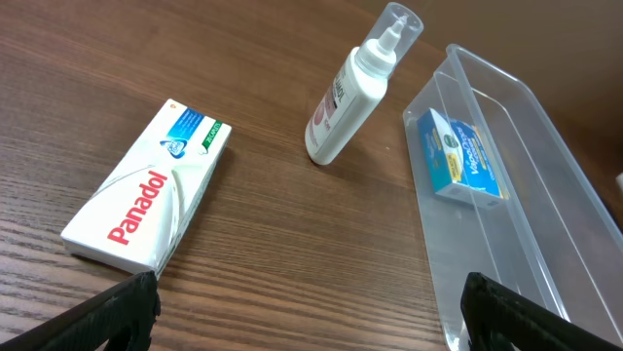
Aligning the claw with the small white bottle at <357, 89> in the gripper's own frame takes 34 mm right and 27 mm up.
From the fingertips, the distance to the container at <574, 276> comes to 303 mm.
The gripper's remaining advance to be level with the small white bottle at <357, 89> is 166 mm.
